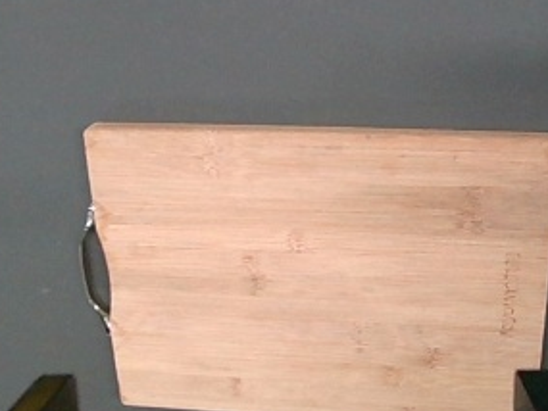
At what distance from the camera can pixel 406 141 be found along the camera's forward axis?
497 mm

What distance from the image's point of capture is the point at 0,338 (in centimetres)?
64.3

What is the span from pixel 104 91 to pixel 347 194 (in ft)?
0.612

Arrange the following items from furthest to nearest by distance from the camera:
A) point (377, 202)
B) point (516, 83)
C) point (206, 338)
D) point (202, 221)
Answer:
point (206, 338) > point (202, 221) > point (377, 202) > point (516, 83)

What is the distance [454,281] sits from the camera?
53.2 centimetres

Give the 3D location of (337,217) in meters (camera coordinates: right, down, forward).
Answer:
(0.046, 0.008, 0.529)

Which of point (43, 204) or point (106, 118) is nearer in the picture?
point (106, 118)

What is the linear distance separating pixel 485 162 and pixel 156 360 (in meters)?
0.302

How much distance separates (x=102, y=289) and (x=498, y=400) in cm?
31.7

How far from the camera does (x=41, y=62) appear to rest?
0.536m

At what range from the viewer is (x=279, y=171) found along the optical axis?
524 millimetres

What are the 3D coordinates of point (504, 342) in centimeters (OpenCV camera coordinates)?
(17.0, 10.1, 54.6)

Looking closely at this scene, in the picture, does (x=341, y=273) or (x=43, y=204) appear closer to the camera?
(x=341, y=273)

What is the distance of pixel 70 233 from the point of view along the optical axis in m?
0.589

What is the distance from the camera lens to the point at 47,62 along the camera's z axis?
1.756 feet

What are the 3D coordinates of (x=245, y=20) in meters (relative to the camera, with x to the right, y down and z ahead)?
(-0.019, -0.125, 0.495)

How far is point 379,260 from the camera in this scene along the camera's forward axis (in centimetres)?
53.7

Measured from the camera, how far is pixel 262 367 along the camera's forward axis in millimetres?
594

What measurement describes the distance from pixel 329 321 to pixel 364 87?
0.180 m

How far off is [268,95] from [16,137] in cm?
19.3

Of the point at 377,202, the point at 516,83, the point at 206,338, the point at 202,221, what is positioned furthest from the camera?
the point at 206,338

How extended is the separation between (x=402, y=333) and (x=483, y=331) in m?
0.059
